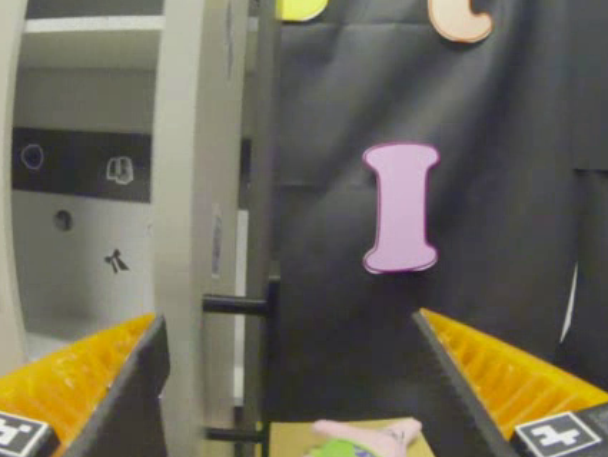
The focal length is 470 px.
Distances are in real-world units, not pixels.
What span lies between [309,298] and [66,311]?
0.495 m

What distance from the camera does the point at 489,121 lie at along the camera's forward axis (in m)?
0.952

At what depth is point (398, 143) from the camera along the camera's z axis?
932 millimetres

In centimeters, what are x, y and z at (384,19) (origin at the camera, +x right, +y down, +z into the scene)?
(18.0, -50.2, 88.1)

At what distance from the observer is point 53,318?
0.751 m

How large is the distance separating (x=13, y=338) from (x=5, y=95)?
0.984 feet

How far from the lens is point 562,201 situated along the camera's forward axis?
0.969 meters

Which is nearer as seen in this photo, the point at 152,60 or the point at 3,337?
the point at 3,337

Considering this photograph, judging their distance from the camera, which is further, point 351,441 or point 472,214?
point 472,214

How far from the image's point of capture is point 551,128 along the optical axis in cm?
94.2

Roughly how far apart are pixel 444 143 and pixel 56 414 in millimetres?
951

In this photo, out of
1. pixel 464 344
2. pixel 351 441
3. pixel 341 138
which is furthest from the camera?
pixel 341 138

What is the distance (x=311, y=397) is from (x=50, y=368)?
1001mm

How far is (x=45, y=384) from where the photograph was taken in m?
0.102

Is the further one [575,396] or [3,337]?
[3,337]

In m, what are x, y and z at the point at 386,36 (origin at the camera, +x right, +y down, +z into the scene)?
(0.183, -0.455, 0.884)

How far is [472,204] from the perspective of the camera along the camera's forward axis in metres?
0.975

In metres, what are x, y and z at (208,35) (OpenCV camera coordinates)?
(-0.038, -0.086, 0.164)

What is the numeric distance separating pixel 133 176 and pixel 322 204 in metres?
0.387

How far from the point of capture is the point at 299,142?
0.914m

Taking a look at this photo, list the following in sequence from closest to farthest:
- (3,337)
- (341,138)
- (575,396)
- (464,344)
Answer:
(575,396)
(464,344)
(3,337)
(341,138)

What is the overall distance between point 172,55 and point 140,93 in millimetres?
625

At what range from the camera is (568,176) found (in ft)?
3.148
